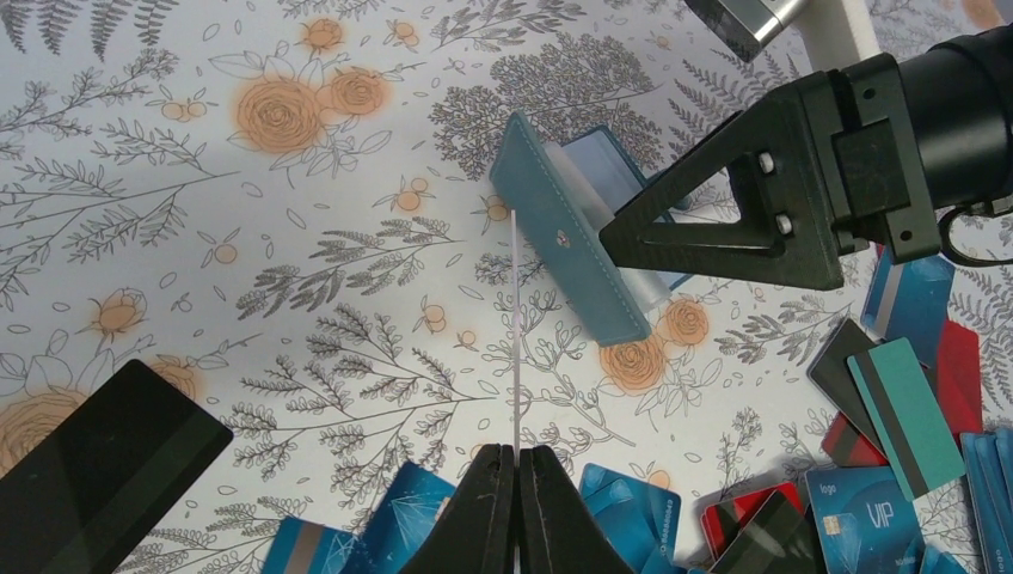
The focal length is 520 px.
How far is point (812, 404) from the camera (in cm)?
29.8
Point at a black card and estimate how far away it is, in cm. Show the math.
Pixel: (106, 472)
Edges: (45, 437), (147, 531)
Span in the image = sqrt((147 - 45)**2 + (531 - 437)**2) = 139 px
Actual span ~ 5.4 cm
Distance from the camera = focal length * actual span / span in the image = 520 * 5.4 / 139 = 20.2 cm
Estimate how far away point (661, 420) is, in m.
0.270
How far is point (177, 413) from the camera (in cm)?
21.2
